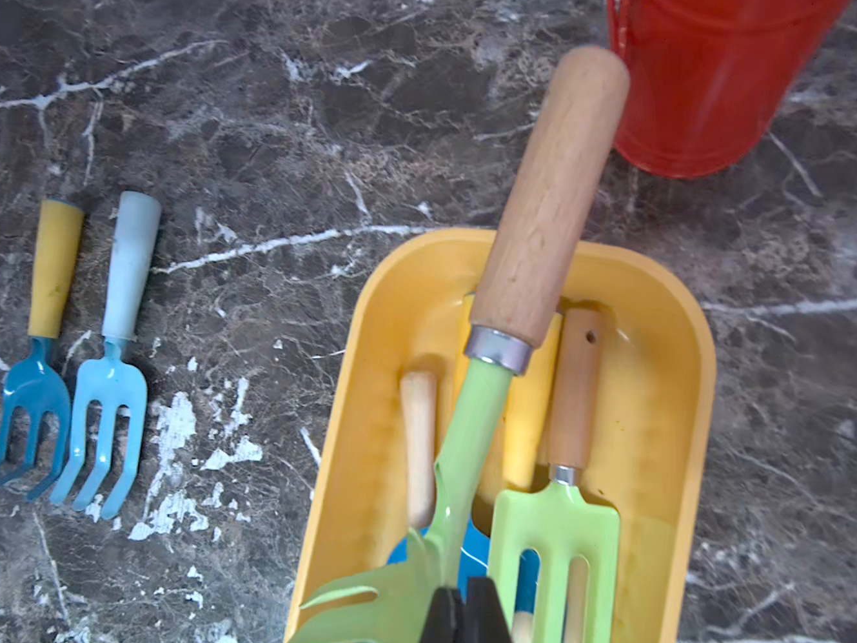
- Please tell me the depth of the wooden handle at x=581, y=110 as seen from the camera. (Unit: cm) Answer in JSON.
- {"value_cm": 12.0}
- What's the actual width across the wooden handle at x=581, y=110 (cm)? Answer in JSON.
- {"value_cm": 2.2}
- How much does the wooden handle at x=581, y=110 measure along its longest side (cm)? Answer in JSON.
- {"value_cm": 7.8}
